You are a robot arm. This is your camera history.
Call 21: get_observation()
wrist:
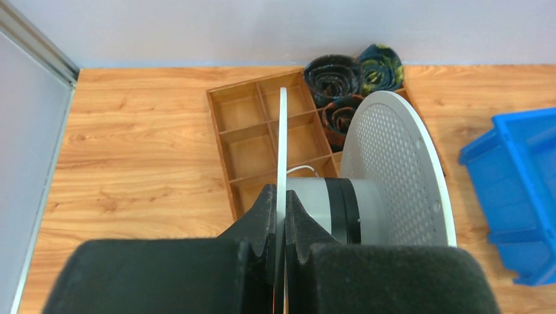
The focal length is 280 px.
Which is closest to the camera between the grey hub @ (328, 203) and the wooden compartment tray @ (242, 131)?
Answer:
the grey hub
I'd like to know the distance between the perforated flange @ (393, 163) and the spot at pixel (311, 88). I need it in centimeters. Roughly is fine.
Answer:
roughly 35 centimeters
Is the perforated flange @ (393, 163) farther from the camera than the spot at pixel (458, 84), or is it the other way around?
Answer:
the spot at pixel (458, 84)
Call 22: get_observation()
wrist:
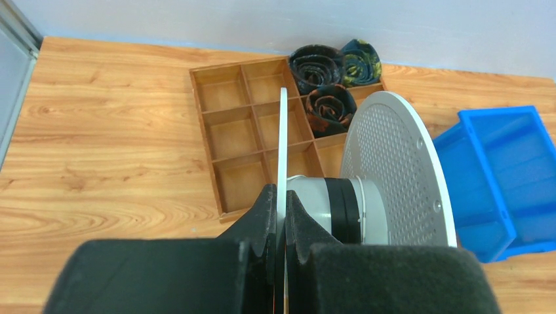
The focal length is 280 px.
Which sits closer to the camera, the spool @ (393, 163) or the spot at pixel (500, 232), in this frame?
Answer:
the spool @ (393, 163)
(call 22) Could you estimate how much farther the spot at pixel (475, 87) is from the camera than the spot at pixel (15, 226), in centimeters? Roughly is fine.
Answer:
roughly 23 centimeters
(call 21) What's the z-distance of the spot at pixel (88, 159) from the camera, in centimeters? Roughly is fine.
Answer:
roughly 49 centimeters
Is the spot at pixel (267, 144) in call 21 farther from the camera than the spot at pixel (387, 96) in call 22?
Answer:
yes
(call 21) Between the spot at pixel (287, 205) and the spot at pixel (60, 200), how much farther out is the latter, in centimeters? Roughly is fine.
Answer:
roughly 35 centimeters
